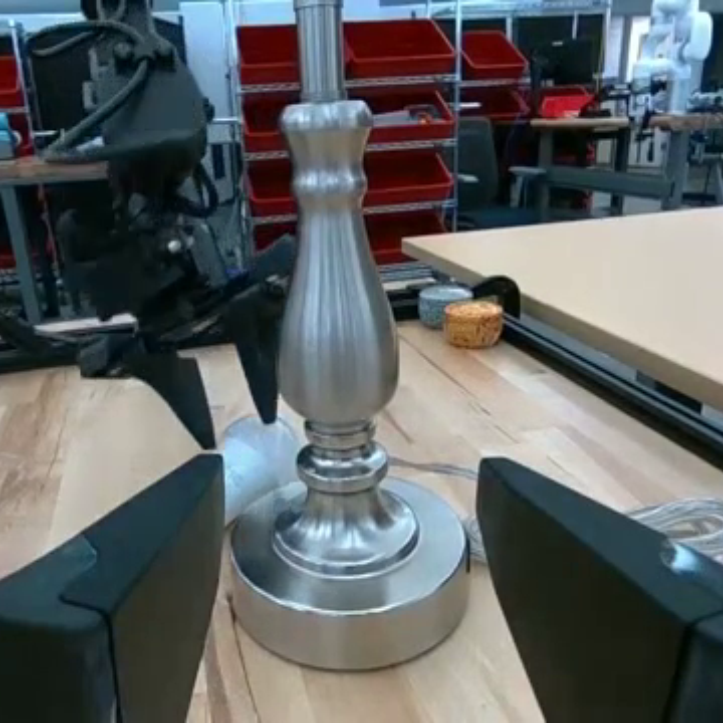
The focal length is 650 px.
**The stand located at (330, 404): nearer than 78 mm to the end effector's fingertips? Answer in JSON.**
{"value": false}

